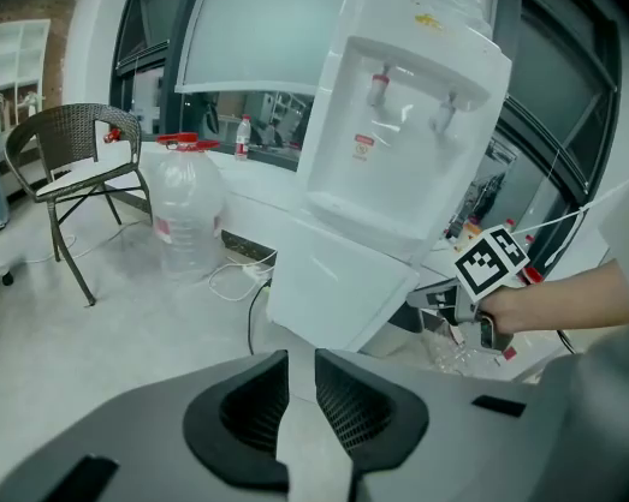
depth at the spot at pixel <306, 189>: 33.8 cm
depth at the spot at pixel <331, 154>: 31.8 cm
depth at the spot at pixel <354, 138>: 30.1 cm
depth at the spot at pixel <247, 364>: 8.1 cm
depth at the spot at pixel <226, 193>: 68.4 cm
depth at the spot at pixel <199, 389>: 5.6 cm
